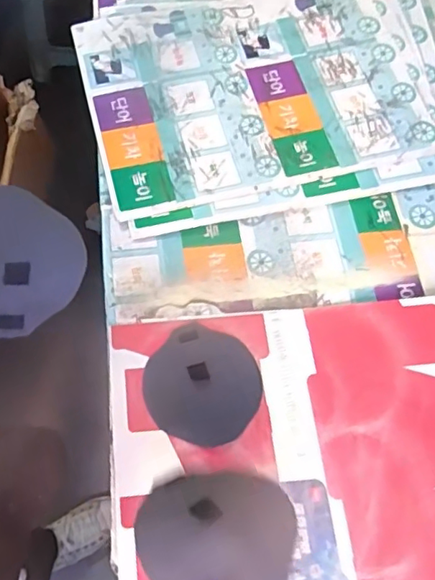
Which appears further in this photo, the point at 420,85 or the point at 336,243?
the point at 420,85

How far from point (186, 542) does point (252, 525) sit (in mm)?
63

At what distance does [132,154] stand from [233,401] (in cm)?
39.9

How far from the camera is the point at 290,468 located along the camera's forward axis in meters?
0.721

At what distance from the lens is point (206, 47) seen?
92.8 centimetres

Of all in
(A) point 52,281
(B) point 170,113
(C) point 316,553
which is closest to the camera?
(A) point 52,281

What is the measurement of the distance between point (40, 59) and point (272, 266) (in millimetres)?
1331

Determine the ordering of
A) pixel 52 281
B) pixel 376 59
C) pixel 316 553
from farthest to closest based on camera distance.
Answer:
pixel 376 59, pixel 316 553, pixel 52 281

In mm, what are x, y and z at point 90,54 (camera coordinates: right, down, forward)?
(-220, -408, 891)

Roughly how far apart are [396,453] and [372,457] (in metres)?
0.031

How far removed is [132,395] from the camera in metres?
0.721

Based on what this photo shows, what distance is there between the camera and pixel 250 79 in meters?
0.922

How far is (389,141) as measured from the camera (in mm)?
902

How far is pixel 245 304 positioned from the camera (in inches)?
30.88

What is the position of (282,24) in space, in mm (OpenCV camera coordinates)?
(116, -481, 966)

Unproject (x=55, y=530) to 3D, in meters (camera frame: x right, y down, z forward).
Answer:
(-0.388, 0.562, 1.321)

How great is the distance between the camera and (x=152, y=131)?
0.855 metres

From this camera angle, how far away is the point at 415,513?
28.61 inches

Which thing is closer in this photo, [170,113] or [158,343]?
[158,343]

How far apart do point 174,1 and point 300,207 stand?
46.7 cm

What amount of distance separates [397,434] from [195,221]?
1.279ft

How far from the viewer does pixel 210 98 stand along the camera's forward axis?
35.17 inches
